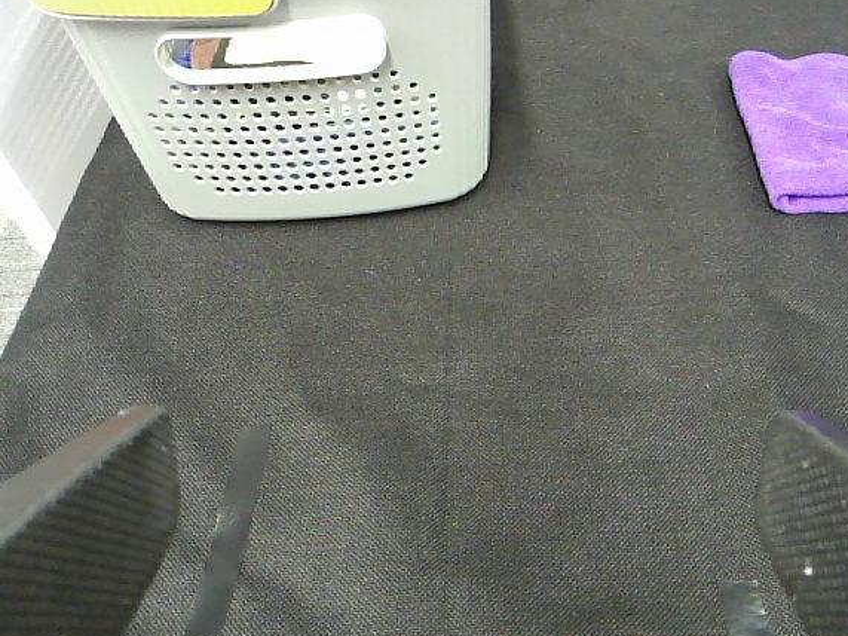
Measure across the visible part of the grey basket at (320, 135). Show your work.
Actual size ≈ 21.9 cm
Opposite edges: (95, 82), (490, 82)
Size in pixels = 490 - 95 = 395 px
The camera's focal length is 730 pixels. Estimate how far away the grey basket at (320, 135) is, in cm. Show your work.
Distance from the camera = focal length × actual size / size in pixels = 730 × 21.9 / 395 = 40.5 cm
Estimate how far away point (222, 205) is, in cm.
48.0
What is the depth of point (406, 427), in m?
0.392
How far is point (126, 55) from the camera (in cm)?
38.6
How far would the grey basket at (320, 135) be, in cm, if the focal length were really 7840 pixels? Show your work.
Distance from the camera = focal length × actual size / size in pixels = 7840 × 21.9 / 395 = 434.7 cm
